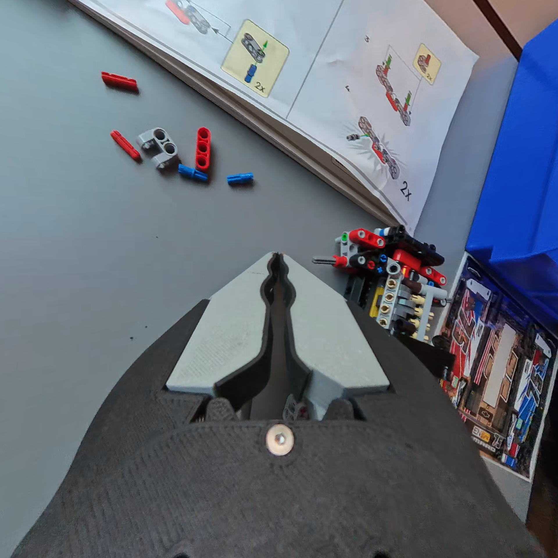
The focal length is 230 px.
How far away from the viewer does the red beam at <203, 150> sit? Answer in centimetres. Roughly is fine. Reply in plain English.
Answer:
Close to 14 cm.
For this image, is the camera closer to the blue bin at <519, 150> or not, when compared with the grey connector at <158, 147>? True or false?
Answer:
false
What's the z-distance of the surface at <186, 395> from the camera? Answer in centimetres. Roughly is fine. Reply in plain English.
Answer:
Roughly 6 cm.
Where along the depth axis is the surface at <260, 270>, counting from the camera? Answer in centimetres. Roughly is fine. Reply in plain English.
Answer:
Maybe 12 cm.
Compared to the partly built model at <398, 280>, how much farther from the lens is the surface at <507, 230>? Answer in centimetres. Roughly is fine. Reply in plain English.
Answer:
Close to 5 cm.
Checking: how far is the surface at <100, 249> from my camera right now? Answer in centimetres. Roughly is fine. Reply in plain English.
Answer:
About 12 cm from the camera.
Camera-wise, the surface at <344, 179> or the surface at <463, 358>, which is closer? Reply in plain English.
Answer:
The surface at <344, 179>, it seems.
